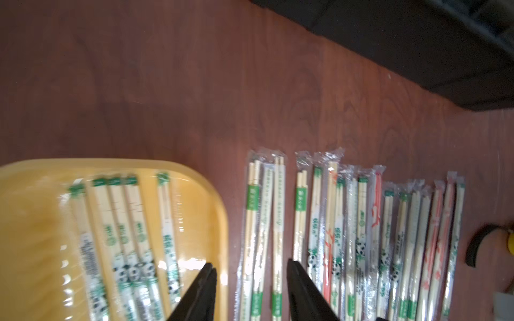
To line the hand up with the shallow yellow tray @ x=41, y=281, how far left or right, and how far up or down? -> 18.5 cm to the left, 6.9 cm down
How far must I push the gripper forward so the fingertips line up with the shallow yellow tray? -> 3.3 cm
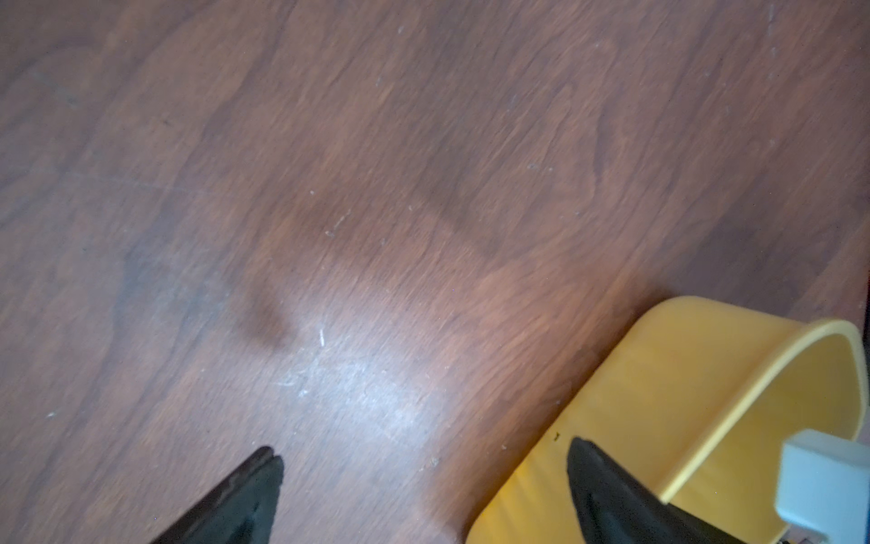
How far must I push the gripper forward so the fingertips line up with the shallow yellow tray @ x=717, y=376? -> 3.5 cm
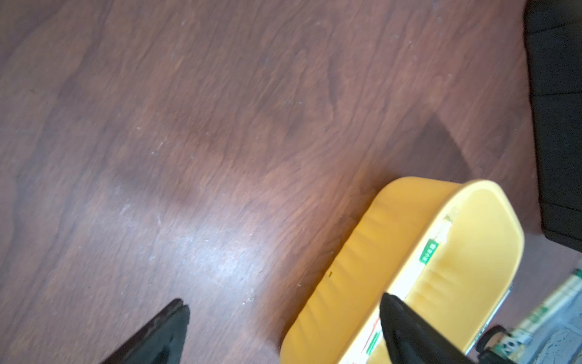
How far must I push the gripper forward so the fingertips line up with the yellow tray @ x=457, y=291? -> 10.3 cm
